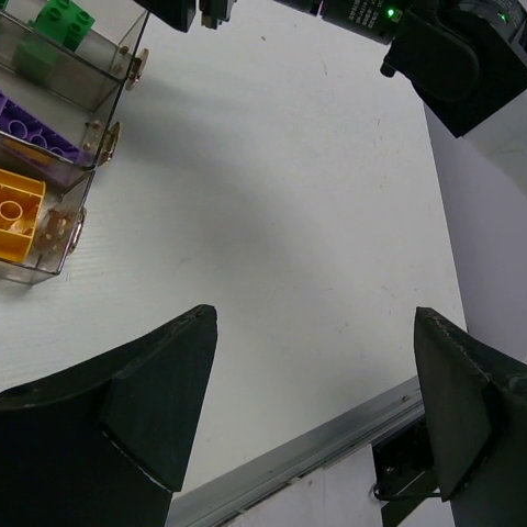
Operator: Would you say the purple lego at pixel <6, 115> is left or right of the gripper? Use a full sentence.
Robot: In this image, the purple lego at pixel <6, 115> sits on the gripper's left.
Operator: If the end effector travels 40 cm straight along where it's pointed, does it stop short of the purple lego at pixel <6, 115>? Write 1 for yes and 0 for no.
Robot: 0
Operator: Suppose you drive the end effector forward by 44 cm. Would you still come up short of the green lego at pixel <63, 21>? Write 1 for yes and 0 for no.
Robot: 0
Operator: I need to line up with the yellow lego at pixel <13, 194>. How far sideways? Use a full sentence.
Robot: The horizontal offset in the image from the tool tip to the yellow lego at pixel <13, 194> is 20.7 cm to the left.
Operator: Measure the sideways offset of the green lego at pixel <63, 21> from the jaws. Use a full sentence.
Robot: Taken left-right from the claw, the green lego at pixel <63, 21> is located 20.9 cm to the left.
